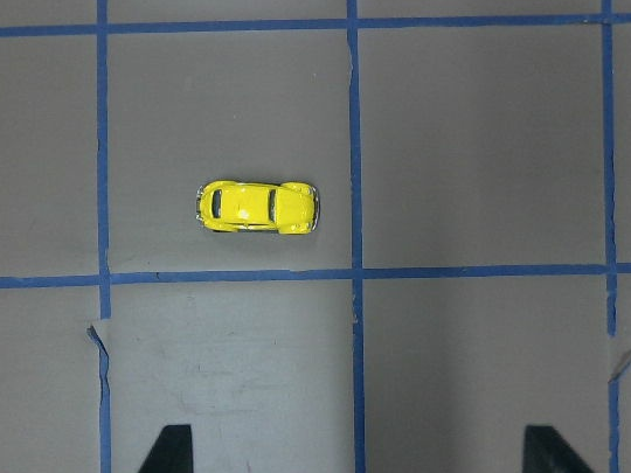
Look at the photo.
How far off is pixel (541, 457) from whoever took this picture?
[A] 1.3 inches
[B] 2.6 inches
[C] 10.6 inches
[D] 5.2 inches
[D] 5.2 inches
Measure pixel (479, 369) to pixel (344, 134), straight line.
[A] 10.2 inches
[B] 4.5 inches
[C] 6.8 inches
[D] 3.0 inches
[A] 10.2 inches
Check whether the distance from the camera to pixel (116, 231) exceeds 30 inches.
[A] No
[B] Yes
[A] No
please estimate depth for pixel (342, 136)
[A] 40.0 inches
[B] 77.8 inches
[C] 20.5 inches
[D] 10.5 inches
[C] 20.5 inches
